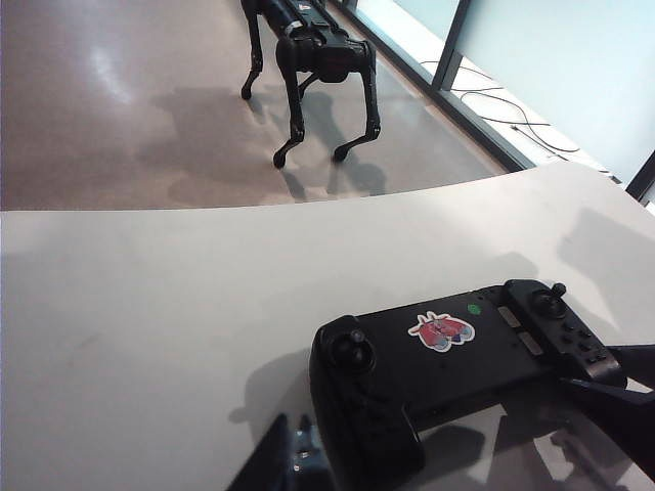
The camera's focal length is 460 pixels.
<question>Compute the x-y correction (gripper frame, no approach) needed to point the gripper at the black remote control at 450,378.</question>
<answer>Right: 8.7 cm and down: 15.6 cm.</answer>
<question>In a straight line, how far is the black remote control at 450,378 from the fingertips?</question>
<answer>24.9 cm.</answer>
